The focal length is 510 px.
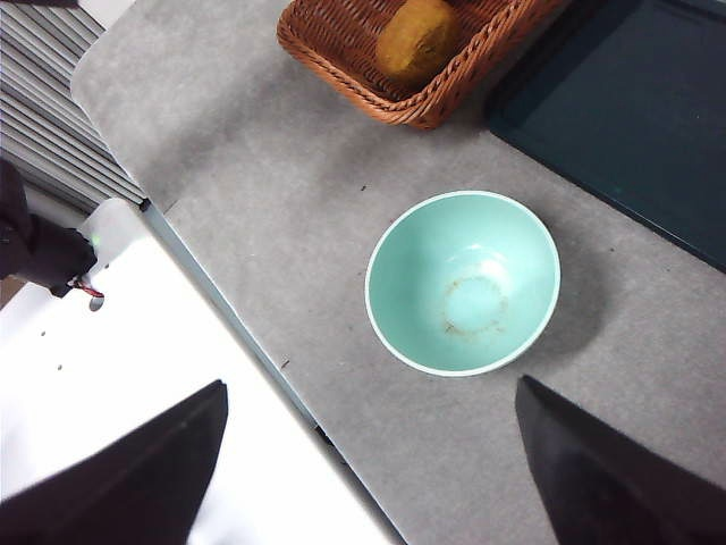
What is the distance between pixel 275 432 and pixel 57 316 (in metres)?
0.289

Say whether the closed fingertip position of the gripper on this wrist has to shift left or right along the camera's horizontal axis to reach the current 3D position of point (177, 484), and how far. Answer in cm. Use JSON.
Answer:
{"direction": "left", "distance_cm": 3.7}

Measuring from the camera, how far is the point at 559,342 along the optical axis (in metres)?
0.330

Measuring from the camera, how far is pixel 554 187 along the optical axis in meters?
0.367

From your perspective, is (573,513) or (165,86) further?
(165,86)

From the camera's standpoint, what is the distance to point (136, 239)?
1.685ft

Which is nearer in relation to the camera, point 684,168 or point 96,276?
point 684,168

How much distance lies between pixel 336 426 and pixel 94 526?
0.302 meters

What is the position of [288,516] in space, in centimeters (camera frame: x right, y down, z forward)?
(-5.8, 16.9, 35.5)

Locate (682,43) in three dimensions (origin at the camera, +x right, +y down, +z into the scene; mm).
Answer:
(219, -160, 361)

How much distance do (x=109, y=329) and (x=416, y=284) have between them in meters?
0.305

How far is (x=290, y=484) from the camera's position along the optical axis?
14.30 inches

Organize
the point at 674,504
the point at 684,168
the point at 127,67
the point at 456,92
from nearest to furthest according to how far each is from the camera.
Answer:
the point at 674,504 < the point at 684,168 < the point at 456,92 < the point at 127,67

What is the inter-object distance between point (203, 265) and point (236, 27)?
0.940 feet

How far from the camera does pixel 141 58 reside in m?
0.625

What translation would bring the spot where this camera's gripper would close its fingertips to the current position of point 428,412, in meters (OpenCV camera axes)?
(0.037, 0.066, 0.222)

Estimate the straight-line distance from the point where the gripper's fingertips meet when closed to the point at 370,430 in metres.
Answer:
0.246

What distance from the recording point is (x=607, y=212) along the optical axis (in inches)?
13.61

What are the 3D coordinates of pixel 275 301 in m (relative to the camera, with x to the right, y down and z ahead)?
(-0.080, 0.025, 0.423)

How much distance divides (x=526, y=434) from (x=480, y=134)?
33.0 centimetres

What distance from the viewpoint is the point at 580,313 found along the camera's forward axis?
1.086 ft

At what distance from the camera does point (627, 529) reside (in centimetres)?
7.8

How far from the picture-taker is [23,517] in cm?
6.9

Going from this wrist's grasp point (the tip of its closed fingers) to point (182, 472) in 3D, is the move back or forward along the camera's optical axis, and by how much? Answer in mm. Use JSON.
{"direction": "back", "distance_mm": 25}

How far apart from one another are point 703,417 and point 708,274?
8.5cm

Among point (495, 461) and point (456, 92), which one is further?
point (456, 92)

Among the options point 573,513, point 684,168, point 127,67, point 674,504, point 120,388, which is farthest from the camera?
point 127,67
